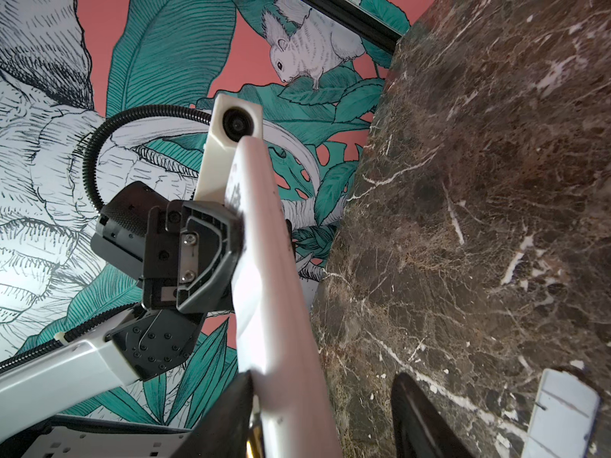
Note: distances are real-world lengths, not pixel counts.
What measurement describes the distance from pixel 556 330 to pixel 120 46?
75.2 cm

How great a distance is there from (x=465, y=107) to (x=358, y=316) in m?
0.290

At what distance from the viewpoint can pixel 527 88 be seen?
0.218m

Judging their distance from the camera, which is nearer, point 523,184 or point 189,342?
point 523,184

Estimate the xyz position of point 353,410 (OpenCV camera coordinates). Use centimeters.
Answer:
(6.2, 22.0, 32.1)

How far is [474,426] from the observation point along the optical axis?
0.574ft

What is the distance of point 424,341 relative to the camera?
0.244m

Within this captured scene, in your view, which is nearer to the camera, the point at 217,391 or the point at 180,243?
the point at 180,243

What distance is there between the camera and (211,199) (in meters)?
0.200

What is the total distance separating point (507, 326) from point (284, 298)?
179mm

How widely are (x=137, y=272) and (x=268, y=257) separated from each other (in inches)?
8.13

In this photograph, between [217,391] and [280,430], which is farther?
[217,391]

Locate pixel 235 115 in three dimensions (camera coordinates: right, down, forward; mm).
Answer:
(-49, -74, 186)

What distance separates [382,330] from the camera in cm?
31.5

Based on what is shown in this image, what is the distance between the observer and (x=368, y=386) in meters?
0.307

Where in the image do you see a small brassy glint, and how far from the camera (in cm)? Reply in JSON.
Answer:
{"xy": [252, 436], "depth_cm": 8.5}

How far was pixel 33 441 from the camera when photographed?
30.6 cm

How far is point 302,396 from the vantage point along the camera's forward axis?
3.03 inches
